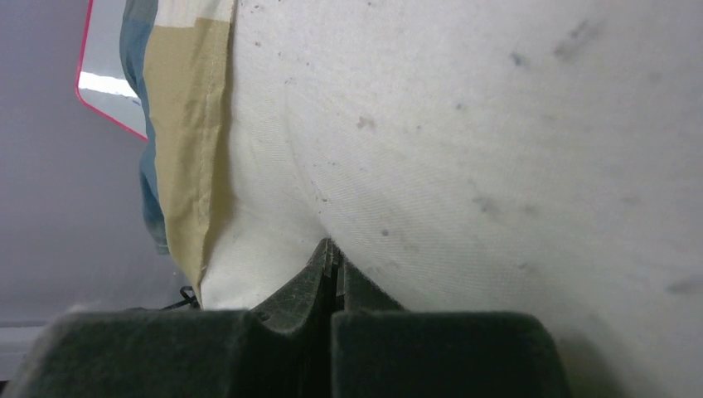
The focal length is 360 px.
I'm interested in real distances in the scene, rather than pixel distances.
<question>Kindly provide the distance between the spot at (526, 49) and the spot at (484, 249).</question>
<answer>40 millimetres</answer>
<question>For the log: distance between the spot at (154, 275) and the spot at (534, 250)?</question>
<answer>885 millimetres</answer>
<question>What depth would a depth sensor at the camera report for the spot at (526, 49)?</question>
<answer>65 millimetres</answer>
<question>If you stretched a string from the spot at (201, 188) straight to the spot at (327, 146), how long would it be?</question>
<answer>73 millimetres</answer>
